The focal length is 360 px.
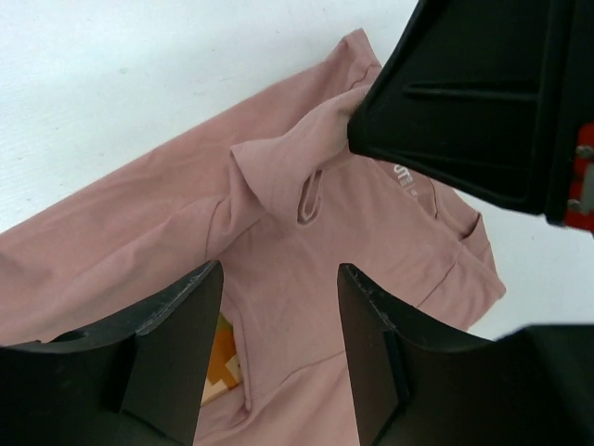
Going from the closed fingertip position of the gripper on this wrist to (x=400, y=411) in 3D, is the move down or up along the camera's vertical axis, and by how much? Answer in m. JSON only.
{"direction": "down", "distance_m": 0.018}

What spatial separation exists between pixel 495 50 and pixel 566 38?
1.6 cm

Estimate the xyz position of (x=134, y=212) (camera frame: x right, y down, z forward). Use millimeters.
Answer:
(-100, -10, 227)

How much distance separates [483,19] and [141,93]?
0.730ft

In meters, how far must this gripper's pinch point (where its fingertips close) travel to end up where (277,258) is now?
0.113

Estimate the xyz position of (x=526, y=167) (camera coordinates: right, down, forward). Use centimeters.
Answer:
(5.3, -1.4, 8.2)

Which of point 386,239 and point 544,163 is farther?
point 386,239

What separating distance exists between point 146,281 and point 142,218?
0.039m

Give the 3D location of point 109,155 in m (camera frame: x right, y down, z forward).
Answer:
(-0.117, -0.047, 0.230)

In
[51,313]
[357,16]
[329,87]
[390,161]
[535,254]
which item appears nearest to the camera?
[390,161]

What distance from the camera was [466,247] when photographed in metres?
0.337

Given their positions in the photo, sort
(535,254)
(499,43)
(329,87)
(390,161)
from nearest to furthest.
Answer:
1. (499,43)
2. (390,161)
3. (329,87)
4. (535,254)

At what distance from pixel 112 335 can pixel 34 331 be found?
167 millimetres

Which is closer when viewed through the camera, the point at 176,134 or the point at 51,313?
the point at 51,313

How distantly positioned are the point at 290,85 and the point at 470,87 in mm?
222

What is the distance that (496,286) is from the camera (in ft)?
1.103

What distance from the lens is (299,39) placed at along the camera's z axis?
0.303m

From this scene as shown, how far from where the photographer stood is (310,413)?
0.840ft

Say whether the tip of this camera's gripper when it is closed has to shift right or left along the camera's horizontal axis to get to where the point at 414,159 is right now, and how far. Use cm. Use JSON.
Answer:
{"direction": "right", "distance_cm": 4.4}

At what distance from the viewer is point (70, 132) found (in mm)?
222

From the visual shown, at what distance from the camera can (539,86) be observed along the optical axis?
0.239 feet

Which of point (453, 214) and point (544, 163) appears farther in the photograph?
point (453, 214)

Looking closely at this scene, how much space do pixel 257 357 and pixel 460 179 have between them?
0.192 m

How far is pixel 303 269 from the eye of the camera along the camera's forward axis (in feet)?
0.883

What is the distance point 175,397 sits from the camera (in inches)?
3.75

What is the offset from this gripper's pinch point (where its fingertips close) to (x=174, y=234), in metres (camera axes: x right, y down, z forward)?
(-0.068, -0.013, 0.076)

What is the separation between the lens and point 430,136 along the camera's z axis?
105 mm
